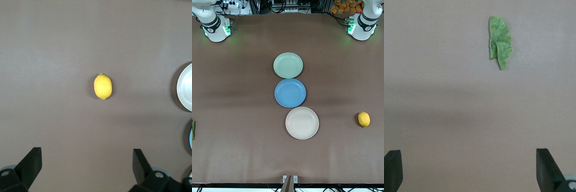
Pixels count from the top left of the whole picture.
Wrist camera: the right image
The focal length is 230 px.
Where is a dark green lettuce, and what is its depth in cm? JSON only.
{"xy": [499, 42], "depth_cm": 60.7}
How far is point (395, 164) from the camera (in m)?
0.139
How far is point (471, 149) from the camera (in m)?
0.631
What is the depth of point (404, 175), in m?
0.635
